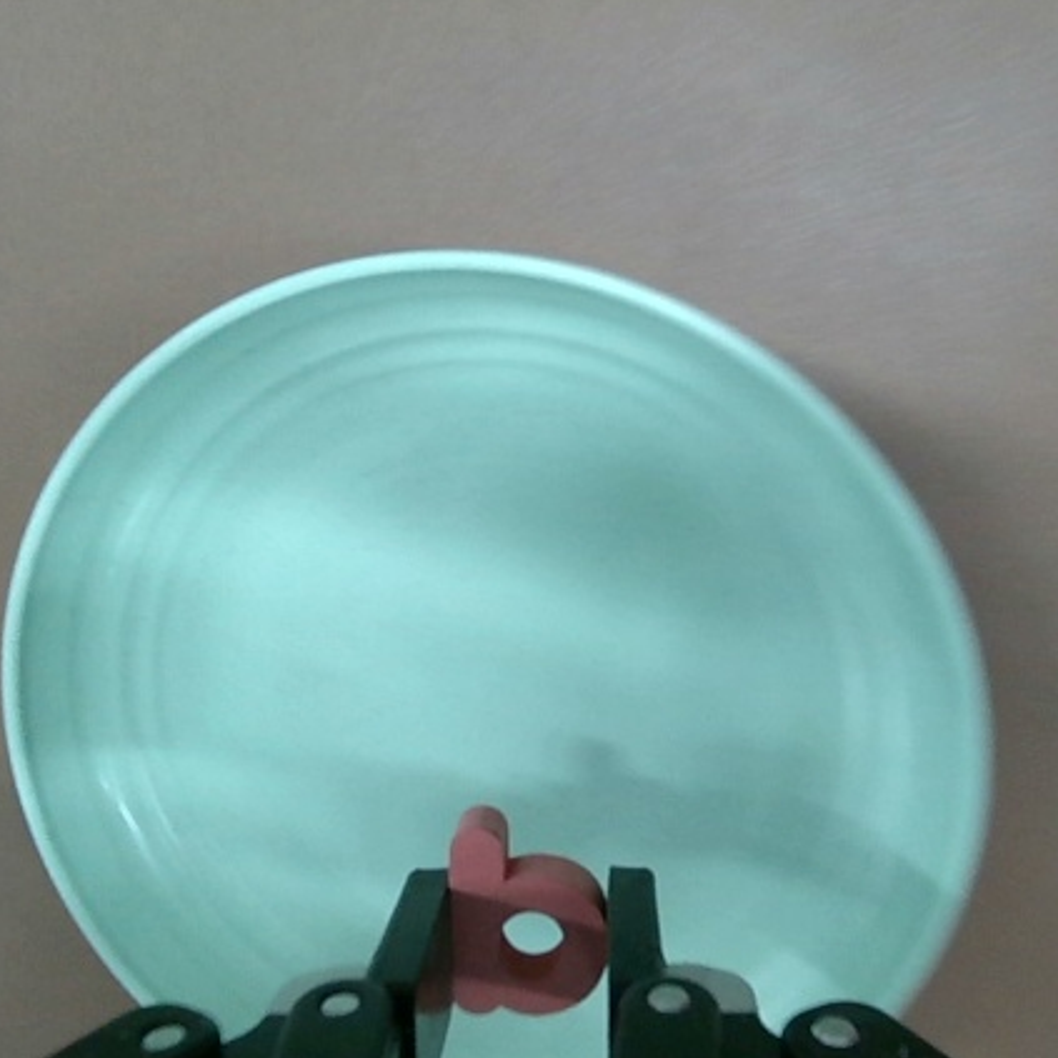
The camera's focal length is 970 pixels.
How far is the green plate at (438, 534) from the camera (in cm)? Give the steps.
True size ≈ 19.0 cm
Edge pixels: (5, 648), (970, 630)
Size in pixels = √((970 - 5)² + (648 - 630)²) = 965 px
Depth = focal length · true size / size in pixels = 970 · 19.0 / 965 = 19.1 cm
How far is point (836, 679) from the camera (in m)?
0.199
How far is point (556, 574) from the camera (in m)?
0.203
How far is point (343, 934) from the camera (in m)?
0.230
